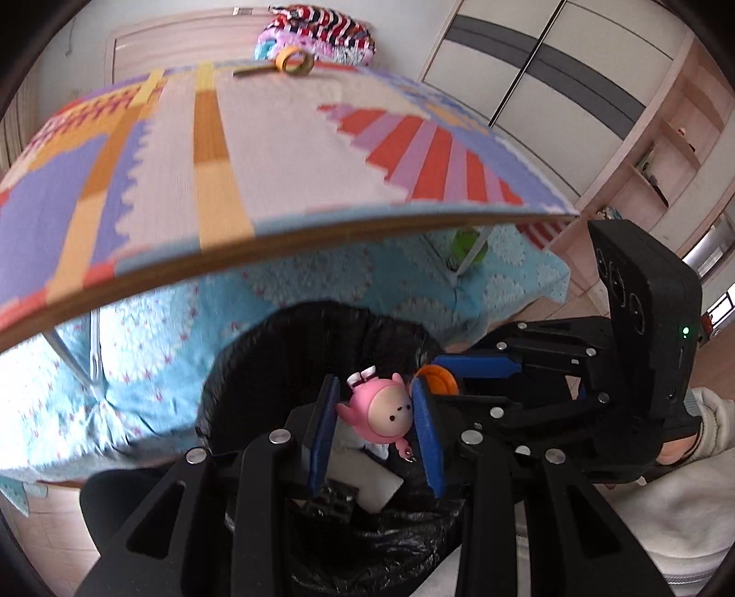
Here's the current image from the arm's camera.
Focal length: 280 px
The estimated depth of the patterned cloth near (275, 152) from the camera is 0.162m.
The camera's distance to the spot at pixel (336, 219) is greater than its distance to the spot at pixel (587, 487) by 0.091m.
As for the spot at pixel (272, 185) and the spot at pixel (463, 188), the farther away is the spot at pixel (463, 188).
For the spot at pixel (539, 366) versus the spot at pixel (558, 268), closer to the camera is the spot at pixel (539, 366).
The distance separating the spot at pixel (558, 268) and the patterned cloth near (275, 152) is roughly 0.960m.
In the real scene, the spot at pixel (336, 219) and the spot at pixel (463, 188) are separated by 0.138m, point to point.
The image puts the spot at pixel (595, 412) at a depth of 0.102m.
